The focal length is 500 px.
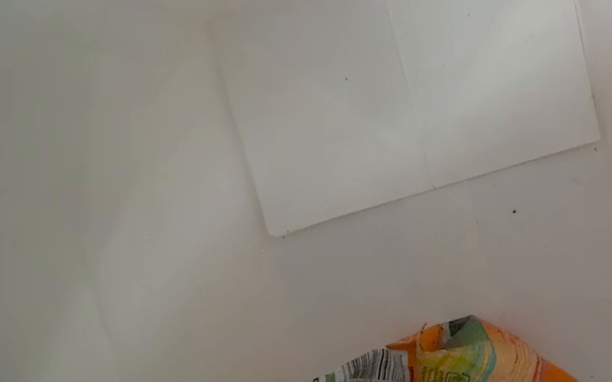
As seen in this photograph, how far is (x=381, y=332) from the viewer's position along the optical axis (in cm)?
21.8

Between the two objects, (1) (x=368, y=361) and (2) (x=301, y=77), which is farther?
(2) (x=301, y=77)

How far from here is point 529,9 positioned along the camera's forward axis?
190 mm

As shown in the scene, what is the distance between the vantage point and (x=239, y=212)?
21.7 cm

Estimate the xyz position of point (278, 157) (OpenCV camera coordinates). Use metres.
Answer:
(-0.009, -0.013, 0.221)

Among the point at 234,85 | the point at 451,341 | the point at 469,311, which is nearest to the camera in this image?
the point at 451,341

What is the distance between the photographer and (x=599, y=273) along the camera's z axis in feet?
0.612

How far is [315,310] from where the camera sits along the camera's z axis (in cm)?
22.0

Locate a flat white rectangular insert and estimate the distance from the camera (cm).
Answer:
[424, 76], 20.5 cm

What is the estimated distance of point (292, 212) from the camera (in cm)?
22.0

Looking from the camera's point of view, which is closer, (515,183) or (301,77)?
(515,183)

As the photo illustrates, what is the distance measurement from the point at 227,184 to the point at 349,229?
0.052m

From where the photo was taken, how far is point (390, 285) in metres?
0.216

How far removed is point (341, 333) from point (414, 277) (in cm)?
4.0

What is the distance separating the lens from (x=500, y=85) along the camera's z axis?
7.69 inches

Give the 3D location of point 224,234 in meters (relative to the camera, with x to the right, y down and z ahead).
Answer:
(-0.029, 0.017, 0.212)

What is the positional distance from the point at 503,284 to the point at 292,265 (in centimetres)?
9.1

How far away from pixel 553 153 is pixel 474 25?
0.194ft
